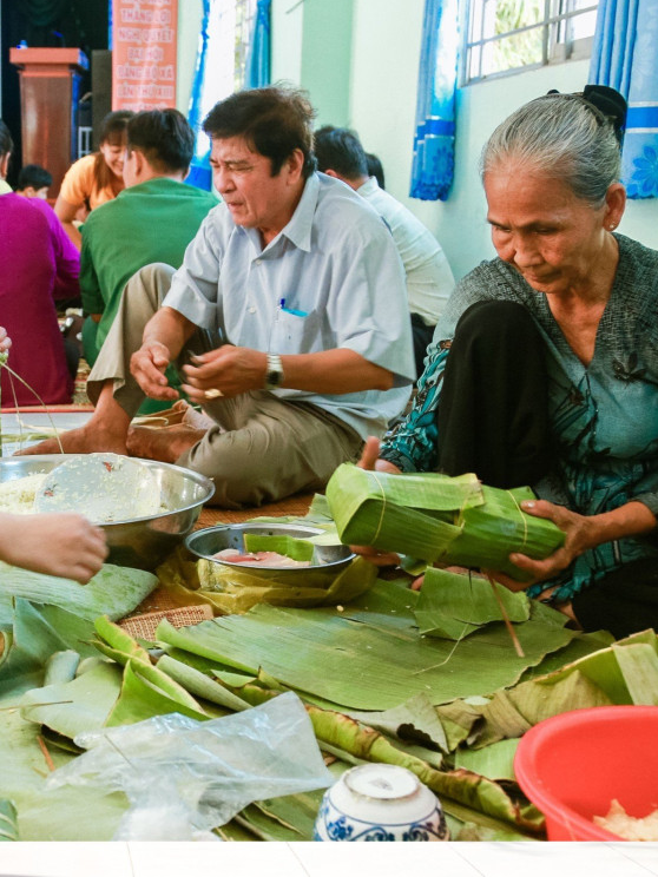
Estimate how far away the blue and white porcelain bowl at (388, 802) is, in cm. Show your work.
Endpoints: (315, 819), (444, 819)
True span ≈ 13.0 cm
Span in pixels = 444 − 315 = 129 px
Focal length ≈ 1060 px
Depth = focal length × true span ÷ span in pixels = 1060 × 13.0 ÷ 129 = 106.8 cm
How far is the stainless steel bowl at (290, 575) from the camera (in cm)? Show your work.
Endpoints: (185, 538), (349, 563)
True span ≈ 34.4 cm
Span in pixels = √((349 − 185)² + (563 − 538)²) = 166 px
Depth = focal length × true span ÷ span in pixels = 1060 × 34.4 ÷ 166 = 219.7 cm
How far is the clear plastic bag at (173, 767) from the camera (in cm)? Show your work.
Endpoints: (49, 789), (314, 733)
True span ≈ 34.1 cm
Span in pixels = √((314 − 49)² + (789 − 733)²) = 271 px
Depth = focal length × true span ÷ span in pixels = 1060 × 34.1 ÷ 271 = 133.4 cm
